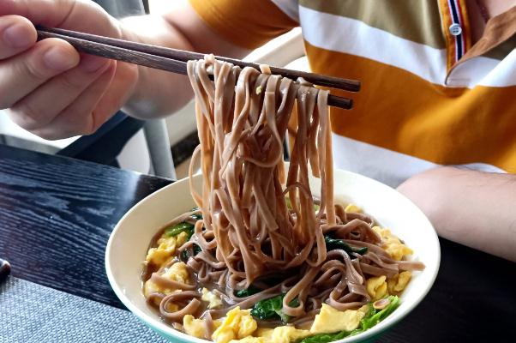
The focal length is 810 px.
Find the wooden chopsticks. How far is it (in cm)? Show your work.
Position in the image: (181, 60)
Edges: (39, 34), (358, 88)
Span in pixels = √((358 - 39)² + (88 - 34)²) = 324 px
True span ≈ 19.5 cm
Depth = focal length × true span / span in pixels = 810 × 19.5 / 324 = 48.8 cm
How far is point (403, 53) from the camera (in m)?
0.642
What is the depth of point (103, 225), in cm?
61.7
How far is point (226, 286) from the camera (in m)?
0.510
